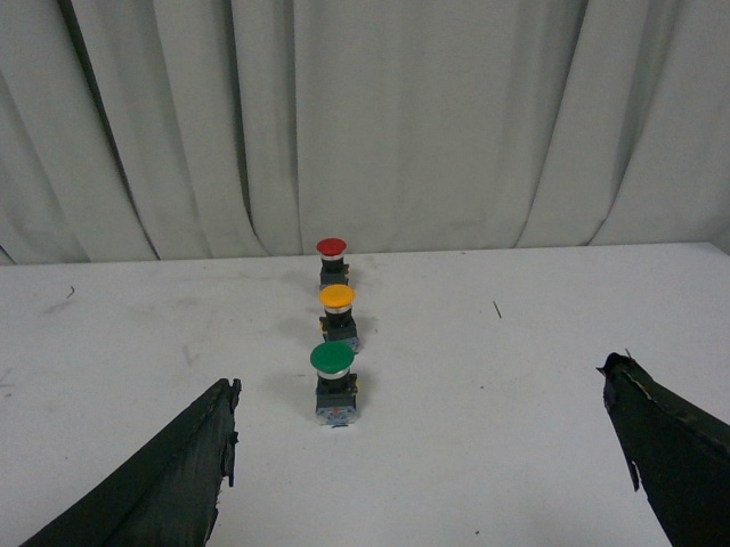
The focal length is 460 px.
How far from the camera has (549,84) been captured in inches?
22.40

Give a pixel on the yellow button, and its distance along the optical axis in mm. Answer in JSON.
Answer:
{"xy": [337, 311], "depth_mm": 474}

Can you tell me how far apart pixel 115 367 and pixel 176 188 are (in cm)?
25.9

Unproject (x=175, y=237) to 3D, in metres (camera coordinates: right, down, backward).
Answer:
(-0.288, -0.063, -0.683)

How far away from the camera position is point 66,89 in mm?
550

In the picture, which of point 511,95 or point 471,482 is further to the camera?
point 511,95

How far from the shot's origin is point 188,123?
1.864ft

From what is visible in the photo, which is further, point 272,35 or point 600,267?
point 600,267

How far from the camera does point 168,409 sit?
0.449 m

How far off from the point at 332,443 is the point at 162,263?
444 millimetres

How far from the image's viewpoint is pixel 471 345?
520mm

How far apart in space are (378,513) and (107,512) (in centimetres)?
32.8

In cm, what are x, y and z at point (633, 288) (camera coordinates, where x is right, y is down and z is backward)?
(36.3, 1.3, -61.1)

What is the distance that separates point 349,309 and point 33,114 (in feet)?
1.546

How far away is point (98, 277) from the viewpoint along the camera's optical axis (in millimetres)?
673

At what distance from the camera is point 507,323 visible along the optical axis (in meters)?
0.554

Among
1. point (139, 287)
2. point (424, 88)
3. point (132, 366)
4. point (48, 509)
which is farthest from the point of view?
point (139, 287)

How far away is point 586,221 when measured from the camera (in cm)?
68.1
